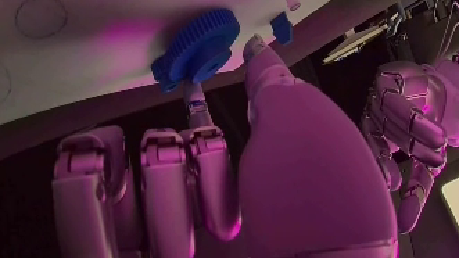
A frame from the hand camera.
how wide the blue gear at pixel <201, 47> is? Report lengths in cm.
3.7 centimeters
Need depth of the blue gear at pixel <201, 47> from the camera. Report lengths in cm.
12.5 centimeters
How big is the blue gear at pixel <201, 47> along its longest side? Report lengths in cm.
7.4 centimeters
